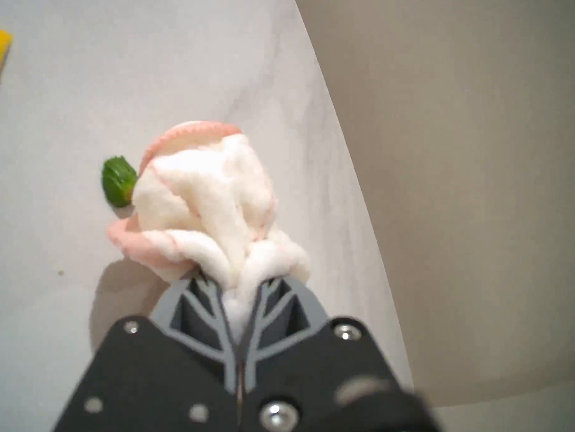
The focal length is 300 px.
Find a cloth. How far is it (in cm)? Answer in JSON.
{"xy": [202, 198], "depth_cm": 9.7}
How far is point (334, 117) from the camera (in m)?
0.61
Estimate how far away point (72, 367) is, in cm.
9.3
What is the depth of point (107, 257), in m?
0.12
